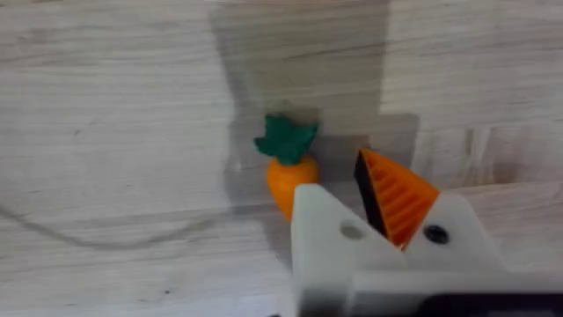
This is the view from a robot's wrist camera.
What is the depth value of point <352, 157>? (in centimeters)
about 19.6 cm

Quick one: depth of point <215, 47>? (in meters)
about 0.160 m

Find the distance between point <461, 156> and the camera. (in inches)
about 8.1 in

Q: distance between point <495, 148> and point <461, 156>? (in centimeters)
about 2.3 cm

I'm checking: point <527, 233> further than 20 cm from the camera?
yes

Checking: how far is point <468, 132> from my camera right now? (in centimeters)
about 19.9 cm

